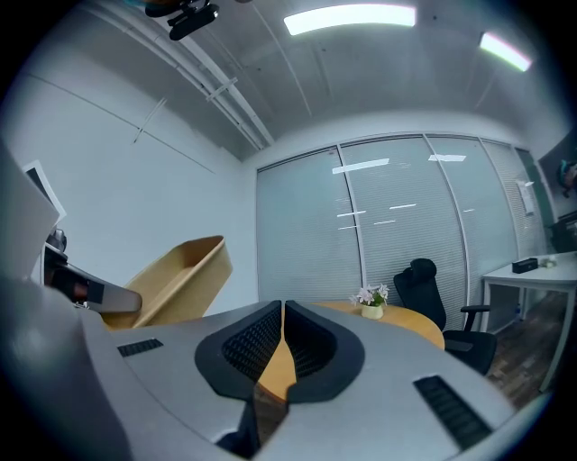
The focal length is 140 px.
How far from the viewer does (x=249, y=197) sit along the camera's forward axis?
64.74 inches

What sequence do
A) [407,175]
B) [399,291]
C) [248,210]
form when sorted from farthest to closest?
[248,210]
[407,175]
[399,291]

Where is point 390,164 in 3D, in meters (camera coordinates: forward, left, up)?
(1.126, -1.070, 0.714)

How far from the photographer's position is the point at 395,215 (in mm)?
1062

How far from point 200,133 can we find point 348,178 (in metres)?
1.686

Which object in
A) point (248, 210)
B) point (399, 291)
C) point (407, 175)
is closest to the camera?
point (399, 291)

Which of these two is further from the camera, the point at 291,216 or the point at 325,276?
the point at 291,216

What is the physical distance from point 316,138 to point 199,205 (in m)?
1.523

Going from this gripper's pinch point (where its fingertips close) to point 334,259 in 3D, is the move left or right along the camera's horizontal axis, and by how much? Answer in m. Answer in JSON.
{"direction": "right", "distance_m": 0.447}

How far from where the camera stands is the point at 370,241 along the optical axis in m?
1.117

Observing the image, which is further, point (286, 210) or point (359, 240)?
point (286, 210)

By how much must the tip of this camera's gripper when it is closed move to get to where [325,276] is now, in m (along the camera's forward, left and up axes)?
(1.113, -0.358, -0.358)

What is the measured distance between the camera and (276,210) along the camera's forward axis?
151.1cm

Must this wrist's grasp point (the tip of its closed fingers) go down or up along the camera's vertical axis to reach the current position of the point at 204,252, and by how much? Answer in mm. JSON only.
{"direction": "up", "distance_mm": 21}

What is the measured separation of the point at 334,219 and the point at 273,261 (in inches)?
29.75

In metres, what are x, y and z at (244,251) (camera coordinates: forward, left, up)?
(1.536, 0.495, -0.216)

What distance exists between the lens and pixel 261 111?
1.654m

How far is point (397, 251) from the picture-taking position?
3.325 feet

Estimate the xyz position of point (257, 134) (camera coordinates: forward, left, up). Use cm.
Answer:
(153.6, 39.3, 129.1)

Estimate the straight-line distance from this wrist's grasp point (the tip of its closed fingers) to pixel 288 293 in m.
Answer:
1.328

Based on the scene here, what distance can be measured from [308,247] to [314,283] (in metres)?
0.351

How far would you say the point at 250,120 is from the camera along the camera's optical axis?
1.415m

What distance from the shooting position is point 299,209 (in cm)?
141.4

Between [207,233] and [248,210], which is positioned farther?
[248,210]

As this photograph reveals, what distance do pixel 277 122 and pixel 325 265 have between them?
6.862 ft

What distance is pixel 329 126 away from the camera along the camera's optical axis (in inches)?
55.76

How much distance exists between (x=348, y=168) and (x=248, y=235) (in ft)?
4.363
